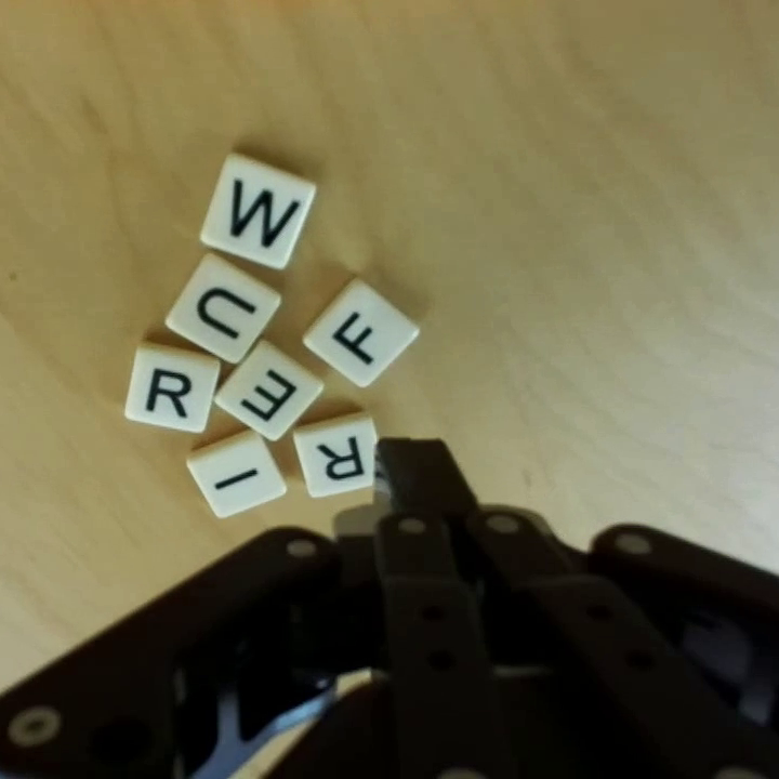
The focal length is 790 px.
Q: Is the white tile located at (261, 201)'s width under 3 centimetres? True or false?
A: True
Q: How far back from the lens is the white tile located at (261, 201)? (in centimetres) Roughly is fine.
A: 16 centimetres
